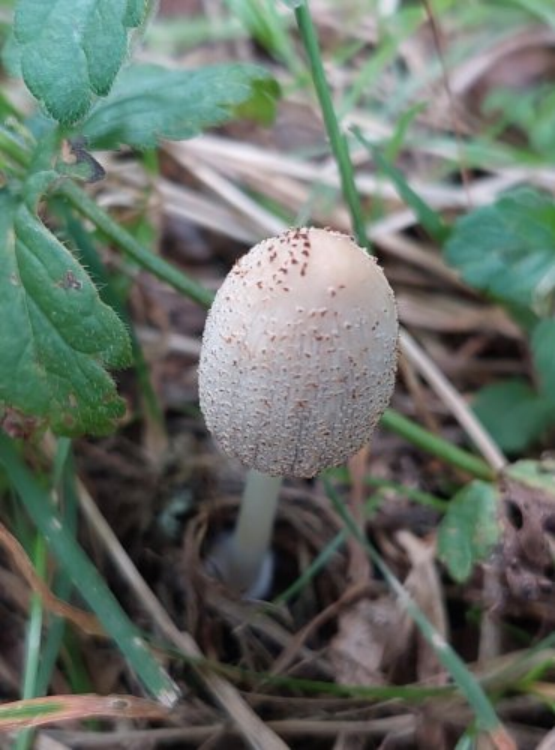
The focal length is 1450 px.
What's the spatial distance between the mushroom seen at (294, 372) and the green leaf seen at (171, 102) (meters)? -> roughly 0.052 meters
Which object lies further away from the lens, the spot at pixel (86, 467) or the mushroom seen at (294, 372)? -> the spot at pixel (86, 467)
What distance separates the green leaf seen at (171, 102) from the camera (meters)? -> roughly 0.205 meters
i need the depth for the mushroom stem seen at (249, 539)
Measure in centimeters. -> roughly 21.6 centimeters
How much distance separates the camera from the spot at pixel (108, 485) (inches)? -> roughly 8.9 inches
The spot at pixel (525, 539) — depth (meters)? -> roughly 0.206 meters
